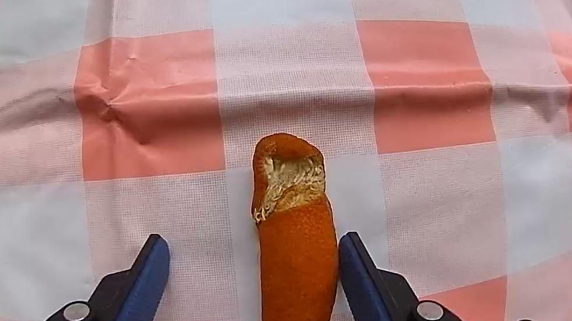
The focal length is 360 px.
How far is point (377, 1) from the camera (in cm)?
13.3
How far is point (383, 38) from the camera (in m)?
0.131
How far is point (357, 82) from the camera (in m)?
0.128
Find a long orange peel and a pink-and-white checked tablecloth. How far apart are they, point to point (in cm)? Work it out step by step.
Long orange peel: at (295, 269), depth ~ 10.2 cm
Pink-and-white checked tablecloth: at (261, 2), depth ~ 13.3 cm
Difference across the image ~ 9.4 cm
Depth difference = 13.3 - 10.2 = 3.1 cm
Total distance = sqrt(difference across the image**2 + depth difference**2) = sqrt(9.4**2 + 3.1**2) = 9.9 cm
